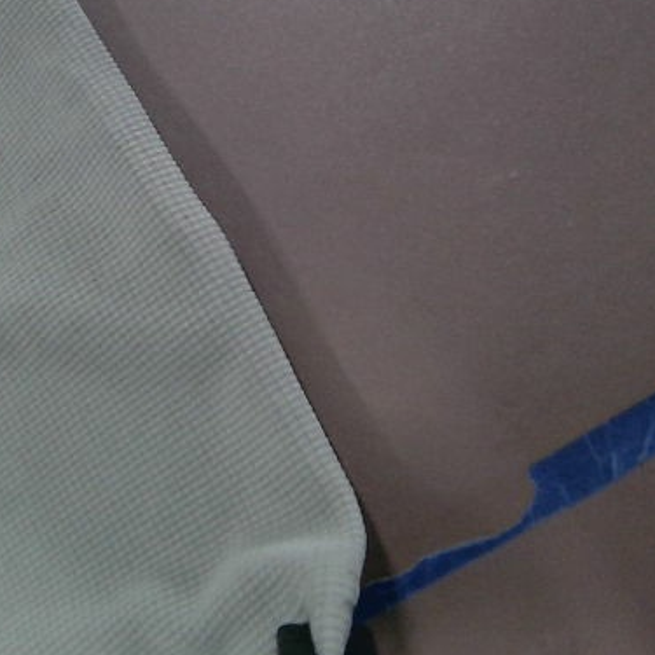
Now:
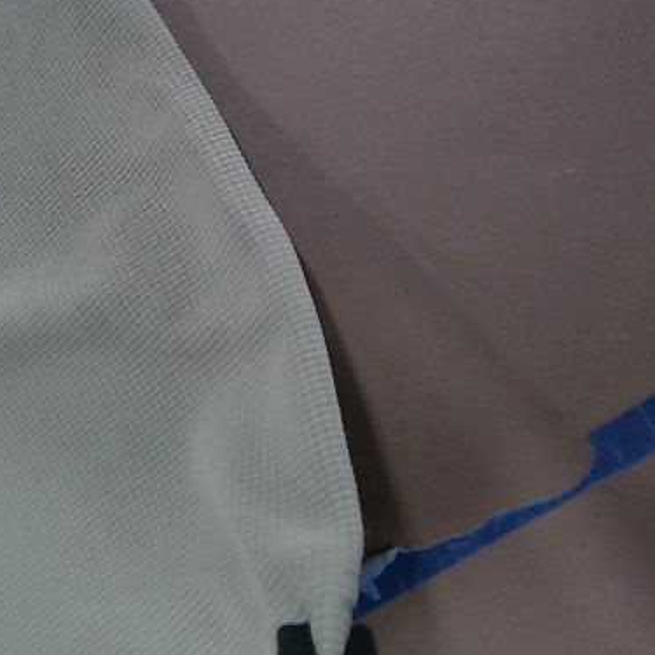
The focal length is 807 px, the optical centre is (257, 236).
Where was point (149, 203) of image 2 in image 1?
[59, 204]
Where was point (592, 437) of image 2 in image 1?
[535, 470]
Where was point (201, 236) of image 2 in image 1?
[114, 241]
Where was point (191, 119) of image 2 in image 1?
[107, 112]
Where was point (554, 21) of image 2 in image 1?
[499, 11]
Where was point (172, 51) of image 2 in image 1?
[88, 38]
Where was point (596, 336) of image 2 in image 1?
[539, 357]
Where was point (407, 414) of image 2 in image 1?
[333, 442]
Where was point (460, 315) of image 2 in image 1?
[392, 332]
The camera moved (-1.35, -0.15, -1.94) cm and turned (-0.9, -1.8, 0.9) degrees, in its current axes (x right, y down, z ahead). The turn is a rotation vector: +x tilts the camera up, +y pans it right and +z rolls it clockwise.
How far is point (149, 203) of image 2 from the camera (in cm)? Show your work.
In image 1: (59, 204)
Lens distortion: small
With the camera's turn undone = (59, 204) rotated by (0.9, 1.8, -0.9) degrees = (85, 194)
Parallax in x = 85 - 149 = -64 px
Pixels from centre = 85 - 257 = -172 px
Depth = (focal length × move right - pixels from centre × move ahead) / parallax = (807 × (-1.35) - (-172) × (-1.94)) / (-64) = (-1089.45 - 333.68) / (-64) = -1423.13 / (-64) = 22.2 cm
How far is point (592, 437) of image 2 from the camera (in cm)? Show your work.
In image 1: (535, 470)
Lens distortion: small
With the camera's turn undone = (535, 470) rotated by (0.9, 1.8, -0.9) degrees = (566, 454)
Parallax in x = 566 - 592 = -26 px
Pixels from centre = 566 - 257 = 309 px
Depth = (focal length × move right - pixels from centre × move ahead) / parallax = (807 × (-1.35) - 309 × (-1.94)) / (-26) = (-1089.45 - (-599.46)) / (-26) = -489.99 / (-26) = 18.8 cm
